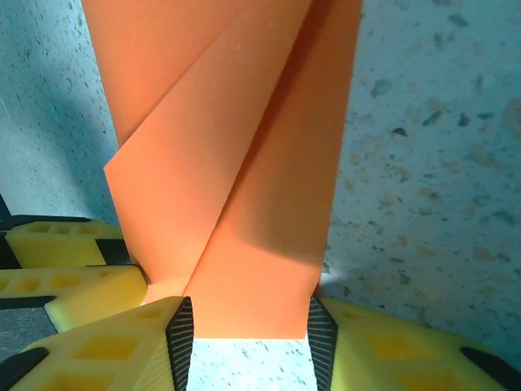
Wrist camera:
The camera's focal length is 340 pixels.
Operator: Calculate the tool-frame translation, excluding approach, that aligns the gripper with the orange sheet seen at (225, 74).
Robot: To center the orange sheet seen at (225, 74) on the tool axis, the gripper moves 0.6 cm left and 6.1 cm up.
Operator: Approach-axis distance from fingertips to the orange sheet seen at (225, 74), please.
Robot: The orange sheet seen at (225, 74) is 1.3 cm ahead.
